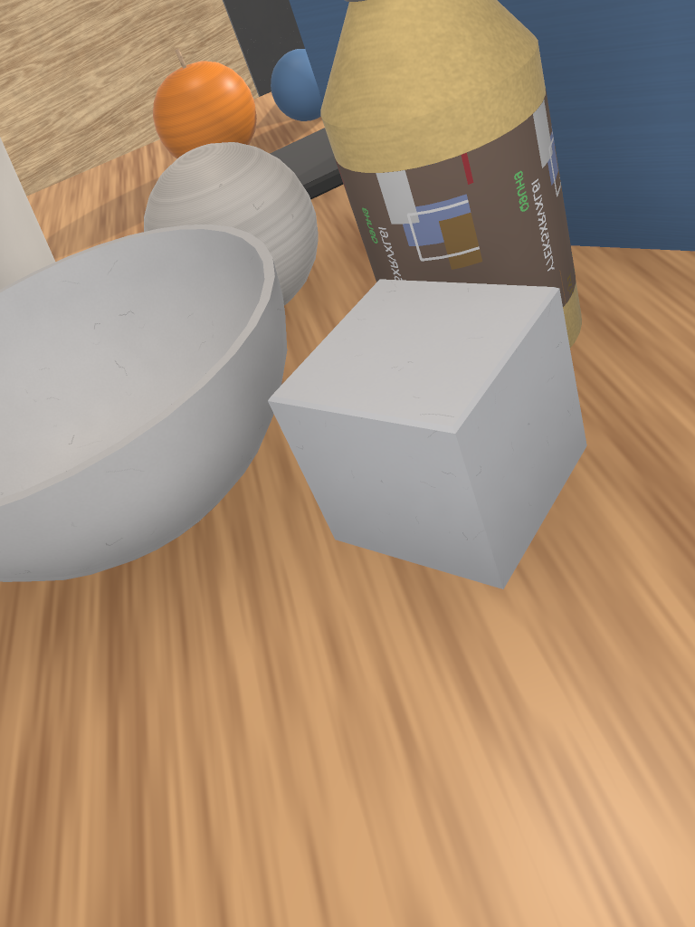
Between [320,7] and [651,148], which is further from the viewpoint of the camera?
[320,7]

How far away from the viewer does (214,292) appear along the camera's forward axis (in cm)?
27.4

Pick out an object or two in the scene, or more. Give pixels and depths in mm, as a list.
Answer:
- ball [296,87]: 471 mm
- cube [439,423]: 160 mm

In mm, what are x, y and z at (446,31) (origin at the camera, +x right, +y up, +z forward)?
(23, 102, 191)

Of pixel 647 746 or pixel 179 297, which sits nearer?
pixel 647 746

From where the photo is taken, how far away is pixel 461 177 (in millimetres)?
203

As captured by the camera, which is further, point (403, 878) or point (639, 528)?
point (639, 528)

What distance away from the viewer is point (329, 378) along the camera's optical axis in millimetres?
184

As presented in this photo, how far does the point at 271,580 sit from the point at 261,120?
1.351 ft

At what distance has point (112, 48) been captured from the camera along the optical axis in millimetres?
3356

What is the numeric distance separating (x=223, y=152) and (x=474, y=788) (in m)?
0.229

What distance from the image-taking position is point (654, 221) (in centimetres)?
26.6

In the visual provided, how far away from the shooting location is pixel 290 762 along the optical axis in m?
0.173

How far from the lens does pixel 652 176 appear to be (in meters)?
0.256

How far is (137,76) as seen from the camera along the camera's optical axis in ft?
11.349

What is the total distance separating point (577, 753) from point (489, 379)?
0.246 ft

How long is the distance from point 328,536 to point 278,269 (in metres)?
0.118

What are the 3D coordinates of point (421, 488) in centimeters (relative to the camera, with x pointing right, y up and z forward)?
(1.6, -0.5, 17.7)
